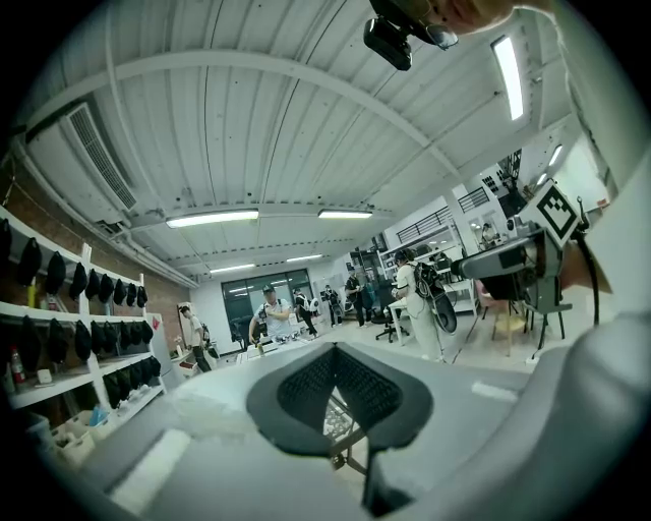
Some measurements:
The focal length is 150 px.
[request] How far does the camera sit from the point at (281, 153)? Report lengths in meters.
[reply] about 1.48 m
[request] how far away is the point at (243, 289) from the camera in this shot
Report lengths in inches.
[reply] about 181 in
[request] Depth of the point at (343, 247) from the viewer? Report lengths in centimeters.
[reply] about 479 cm
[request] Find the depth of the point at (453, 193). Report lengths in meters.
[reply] about 2.56 m
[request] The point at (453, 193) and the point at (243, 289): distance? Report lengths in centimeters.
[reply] about 621 cm
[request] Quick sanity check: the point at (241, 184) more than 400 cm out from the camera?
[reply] no
